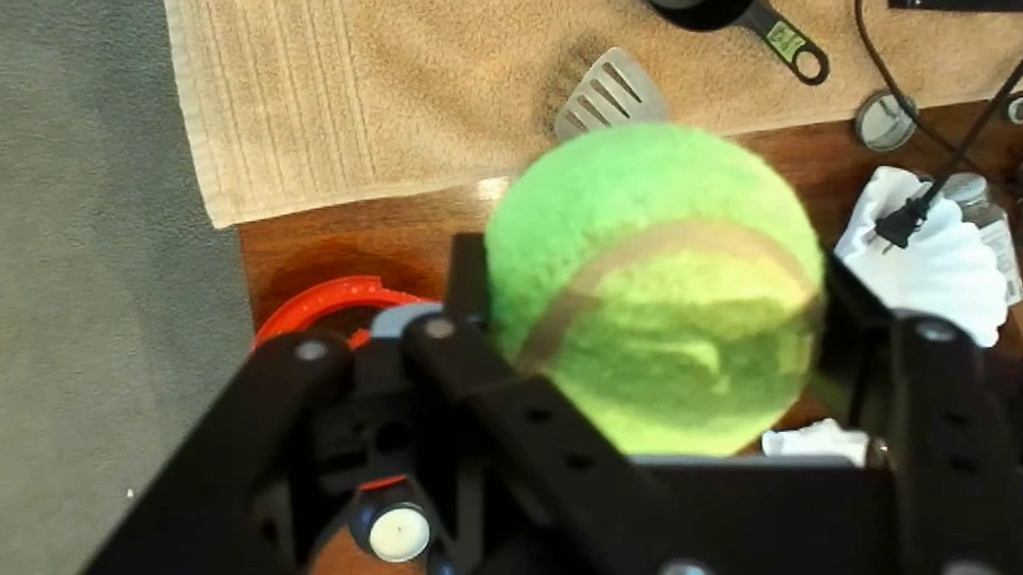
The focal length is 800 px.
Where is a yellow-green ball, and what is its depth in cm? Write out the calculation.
Position in the image: (653, 291)
Edges: (490, 289), (823, 289)
Span in the image = 823 - 490 = 333 px
Physical span ≈ 5.8 cm
Depth = focal length * physical span / span in the image = 800 * 5.8 / 333 = 13.9 cm
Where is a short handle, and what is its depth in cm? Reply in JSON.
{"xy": [778, 33], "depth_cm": 51.2}
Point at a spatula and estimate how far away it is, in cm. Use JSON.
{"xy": [614, 91], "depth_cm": 51.2}
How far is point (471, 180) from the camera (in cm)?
53.7
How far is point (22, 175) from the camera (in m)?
1.263
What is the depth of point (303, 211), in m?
0.525
